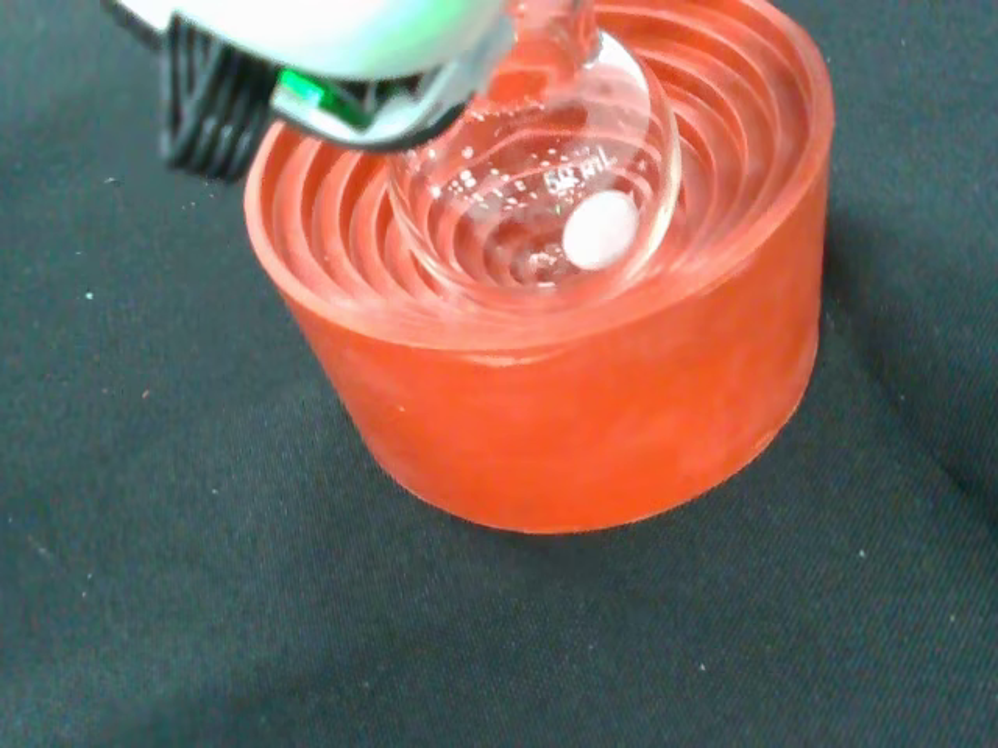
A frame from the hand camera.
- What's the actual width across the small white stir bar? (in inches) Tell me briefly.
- roughly 0.5 inches
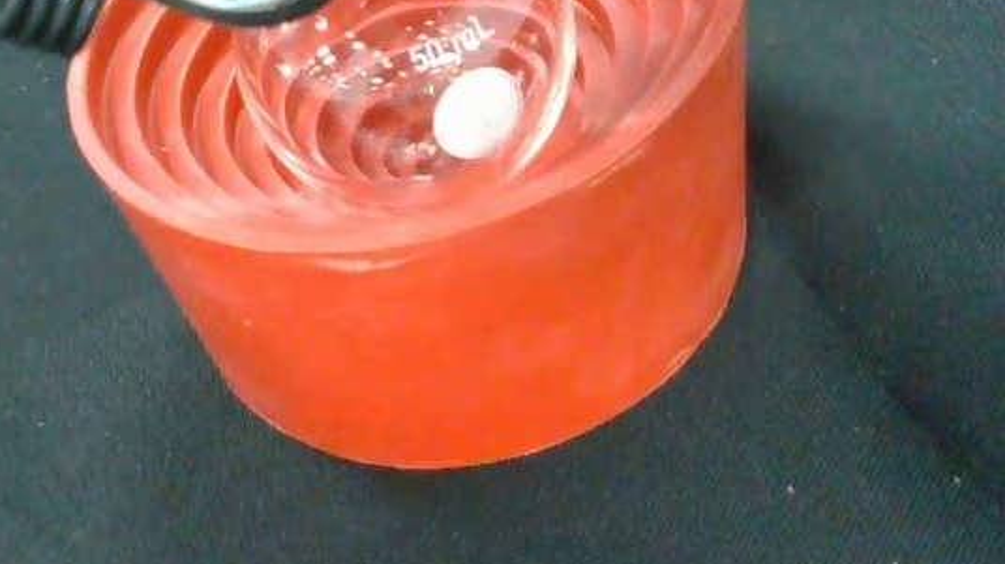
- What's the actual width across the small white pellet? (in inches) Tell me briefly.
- roughly 0.5 inches
